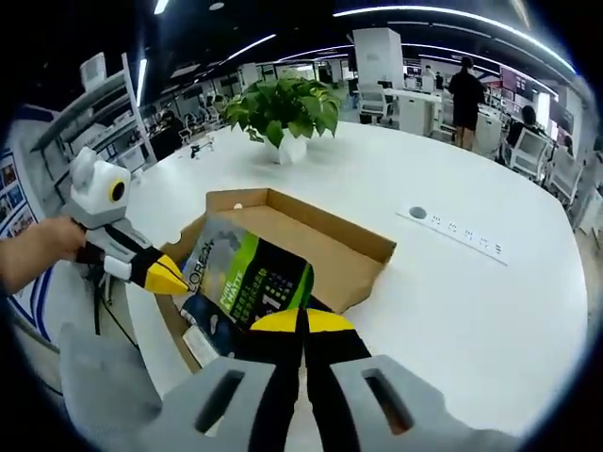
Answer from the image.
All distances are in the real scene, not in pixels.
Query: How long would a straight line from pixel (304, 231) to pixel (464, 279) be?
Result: 30.3 cm
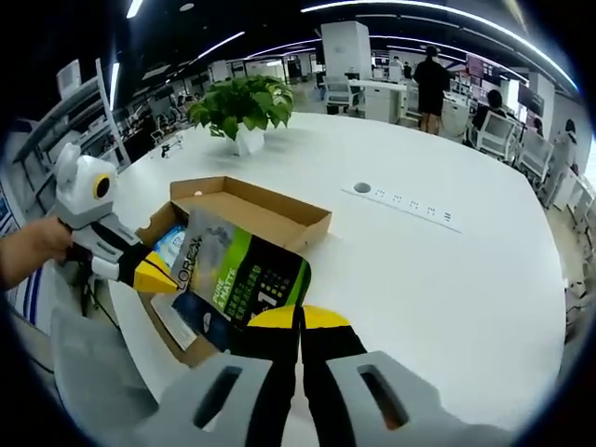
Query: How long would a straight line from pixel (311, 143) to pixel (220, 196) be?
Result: 39.5 cm
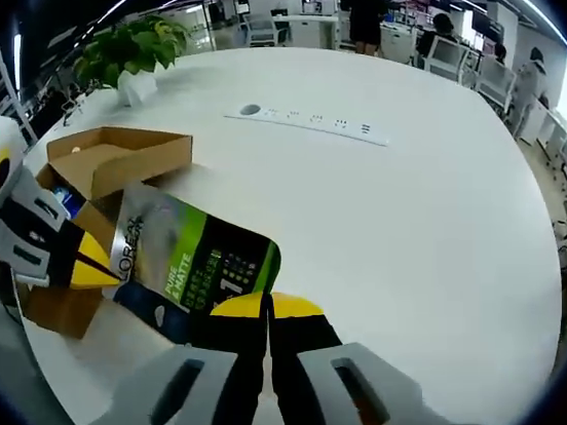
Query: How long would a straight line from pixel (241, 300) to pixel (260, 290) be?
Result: 3.2 cm
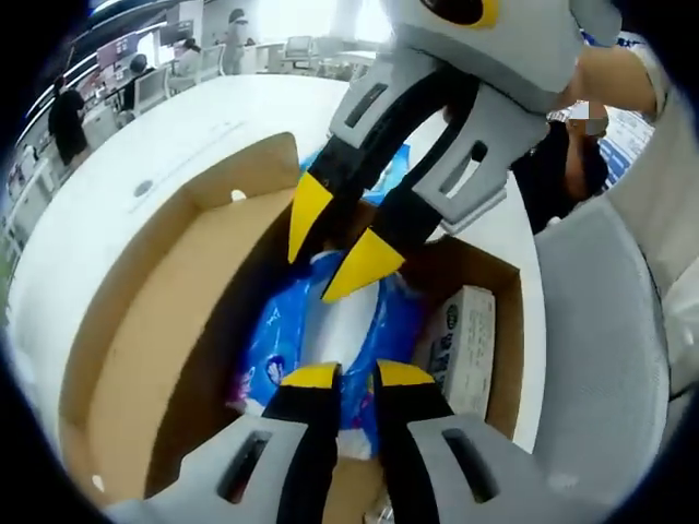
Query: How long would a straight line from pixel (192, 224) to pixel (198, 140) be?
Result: 25.6 cm
